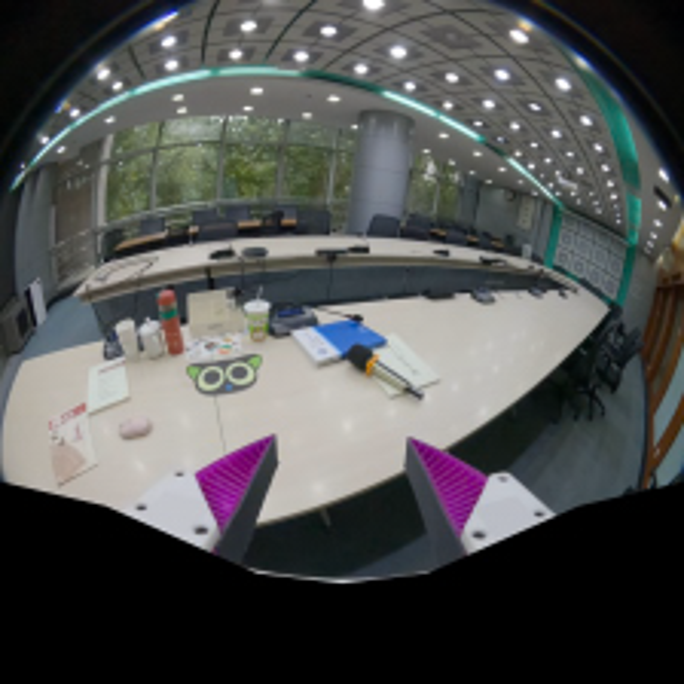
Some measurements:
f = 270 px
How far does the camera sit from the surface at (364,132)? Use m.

about 3.56 m

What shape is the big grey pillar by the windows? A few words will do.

A round, upright cylinder.

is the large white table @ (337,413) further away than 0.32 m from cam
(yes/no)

yes

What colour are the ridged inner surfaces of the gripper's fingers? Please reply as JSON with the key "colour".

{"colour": "purple"}

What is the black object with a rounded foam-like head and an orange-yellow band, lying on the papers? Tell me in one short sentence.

It is a handheld microphone.

